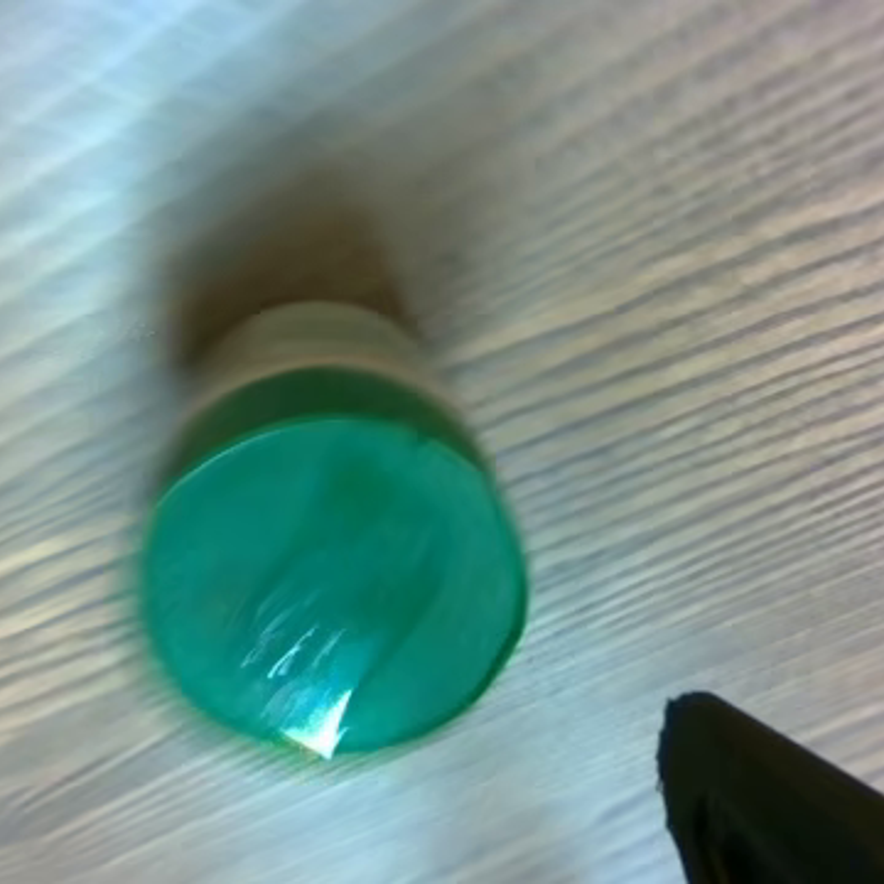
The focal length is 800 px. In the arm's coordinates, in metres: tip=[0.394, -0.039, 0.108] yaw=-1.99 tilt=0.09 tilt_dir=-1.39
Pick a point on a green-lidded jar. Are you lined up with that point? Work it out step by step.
Green-lidded jar: pixel (335, 561)
Going straight down, the gripper lands at: (315, 576)
Gap right in the image ≈ 0.003 m
Gap up in the image ≈ 0.003 m
Image right, in the arm's axes = (cos(yaw), sin(yaw)) = (cos(-1.99), sin(-1.99)) = (-0.407, -0.913)
Image up, in the arm's axes = (-sin(yaw), cos(yaw)) = (0.913, -0.407)
Move = gap right · image right + gap up · image up = 0.003 · (-0.407, -0.913) + 0.003 · (0.913, -0.407) = (0.002, -0.004) m
Goal = tip + move = (0.394, -0.039) + (0.002, -0.004) = (0.396, -0.043) m
Length of the move = √(0.002² + (-0.004)²) = 0.004 m
Lined up (within 0.02 m)? 0.004 < 0.02, so yes
